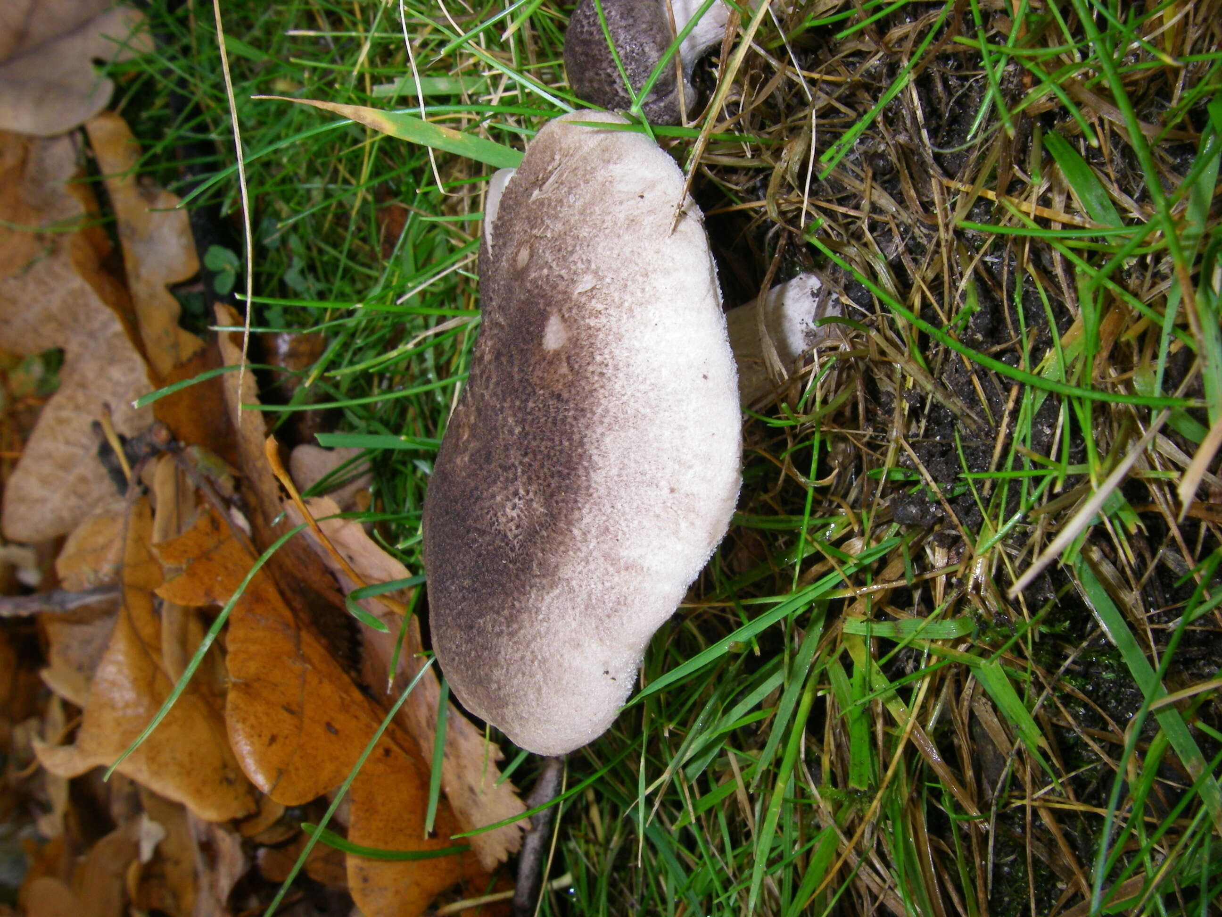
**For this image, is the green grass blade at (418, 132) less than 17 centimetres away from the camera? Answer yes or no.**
yes

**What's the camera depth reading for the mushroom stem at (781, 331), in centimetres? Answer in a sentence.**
The depth at the mushroom stem at (781, 331) is 11.4 centimetres.

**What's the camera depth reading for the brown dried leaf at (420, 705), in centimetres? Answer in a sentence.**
The estimated depth of the brown dried leaf at (420, 705) from the camera is 13.3 centimetres.

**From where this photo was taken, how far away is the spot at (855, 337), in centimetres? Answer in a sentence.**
The spot at (855, 337) has a depth from the camera of 11.1 centimetres.

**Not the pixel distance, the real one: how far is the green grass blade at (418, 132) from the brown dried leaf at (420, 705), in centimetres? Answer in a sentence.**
distance from the green grass blade at (418, 132) to the brown dried leaf at (420, 705) is roughly 8.4 centimetres

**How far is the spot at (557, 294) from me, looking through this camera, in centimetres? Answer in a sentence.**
The camera sees the spot at (557, 294) at a depth of 9.1 centimetres.

